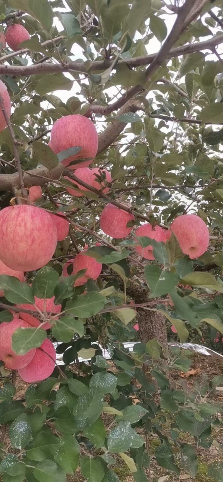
Q1. 100 millimetres: is the leaf with white spots at 123,438 wider than that? Write 1 for yes and 0 for no.
A1. 0

Q2. Distance from camera: which is greater, the leaf with white spots at 123,438 or the green leaf at 85,305?
A2. The leaf with white spots.

Q3. How far is the tree trunk at 147,316 from where the picture was taken?
A3. 1588 millimetres.

